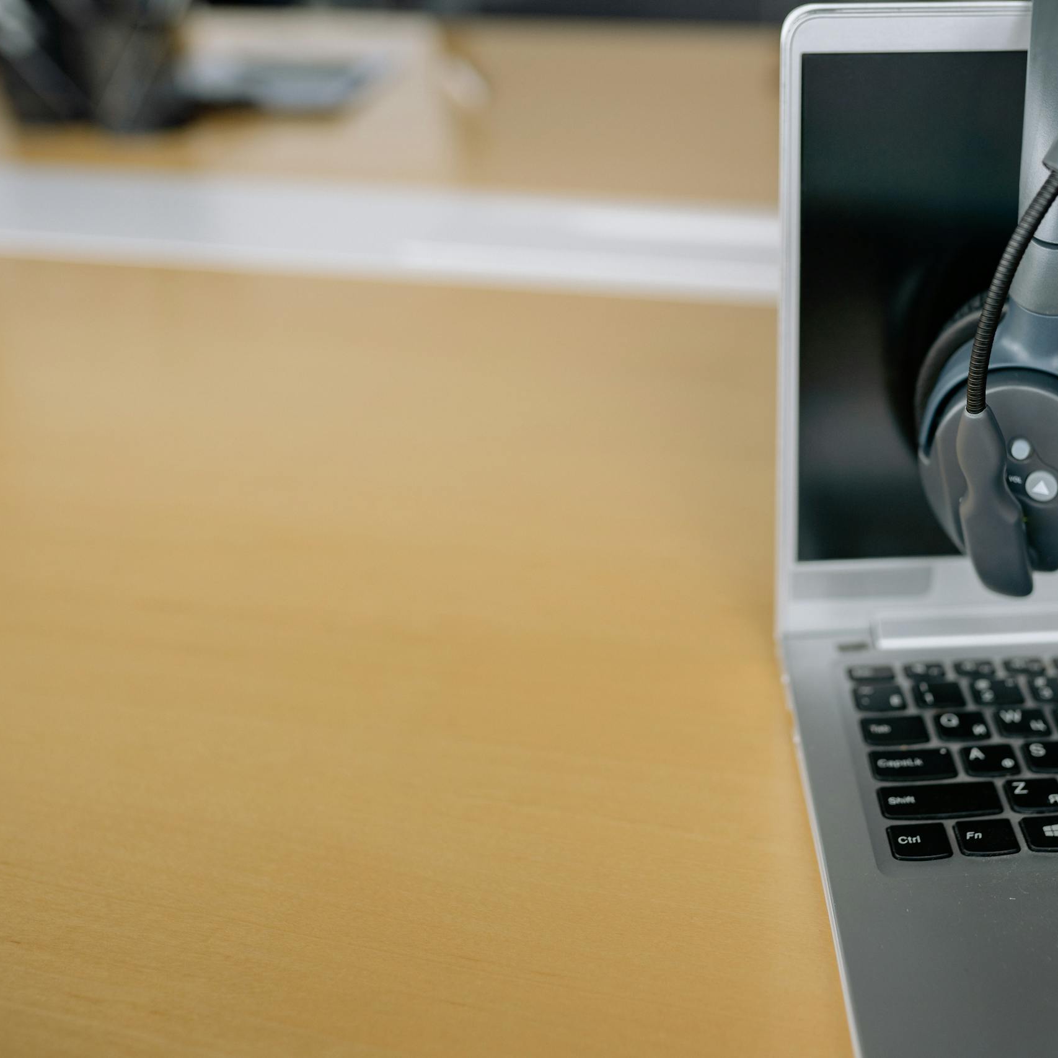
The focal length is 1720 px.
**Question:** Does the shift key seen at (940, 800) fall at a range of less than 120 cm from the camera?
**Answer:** Yes.

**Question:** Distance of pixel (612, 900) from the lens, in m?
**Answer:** 0.494 m.

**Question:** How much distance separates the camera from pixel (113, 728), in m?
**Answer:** 0.556 m.

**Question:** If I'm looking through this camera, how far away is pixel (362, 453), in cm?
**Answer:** 70.6 cm.

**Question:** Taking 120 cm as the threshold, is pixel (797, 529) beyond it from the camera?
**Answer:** No.

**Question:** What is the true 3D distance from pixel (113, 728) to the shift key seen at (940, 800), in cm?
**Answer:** 26.7 cm.

